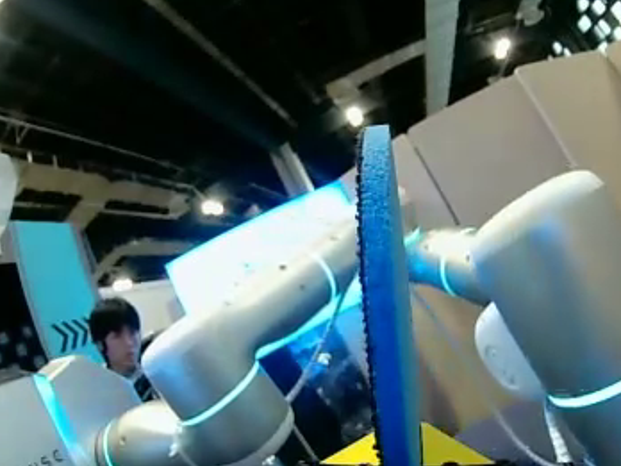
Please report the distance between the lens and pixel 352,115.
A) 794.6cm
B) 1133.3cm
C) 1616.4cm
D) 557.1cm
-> D) 557.1cm
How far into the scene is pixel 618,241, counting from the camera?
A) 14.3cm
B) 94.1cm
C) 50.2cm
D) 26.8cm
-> A) 14.3cm
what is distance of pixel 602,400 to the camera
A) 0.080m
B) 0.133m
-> B) 0.133m
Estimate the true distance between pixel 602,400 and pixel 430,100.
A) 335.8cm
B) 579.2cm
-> B) 579.2cm
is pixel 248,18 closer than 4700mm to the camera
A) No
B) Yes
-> B) Yes
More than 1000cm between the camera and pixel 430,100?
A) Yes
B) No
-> B) No
